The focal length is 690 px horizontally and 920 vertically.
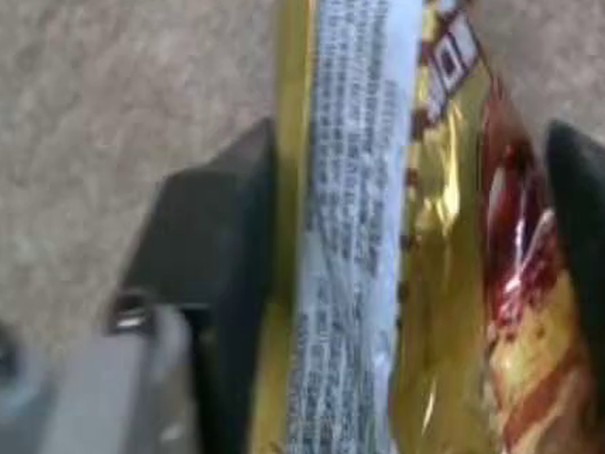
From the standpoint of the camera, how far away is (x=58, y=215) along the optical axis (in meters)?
0.171

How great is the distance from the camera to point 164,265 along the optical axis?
0.097 meters

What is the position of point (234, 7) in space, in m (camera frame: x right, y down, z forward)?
(-0.017, -0.041, 0.173)

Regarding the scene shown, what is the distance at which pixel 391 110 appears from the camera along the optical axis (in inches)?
4.42

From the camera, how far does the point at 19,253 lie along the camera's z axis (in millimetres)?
171

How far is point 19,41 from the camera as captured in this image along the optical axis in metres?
0.178

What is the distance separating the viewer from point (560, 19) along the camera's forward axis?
0.164m

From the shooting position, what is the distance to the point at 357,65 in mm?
115

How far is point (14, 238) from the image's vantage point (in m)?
0.171

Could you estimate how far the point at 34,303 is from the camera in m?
0.168

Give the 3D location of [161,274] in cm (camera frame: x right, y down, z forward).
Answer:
(-1.9, 0.5, 9.6)

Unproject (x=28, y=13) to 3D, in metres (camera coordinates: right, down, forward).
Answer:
(-0.069, -0.041, 0.179)
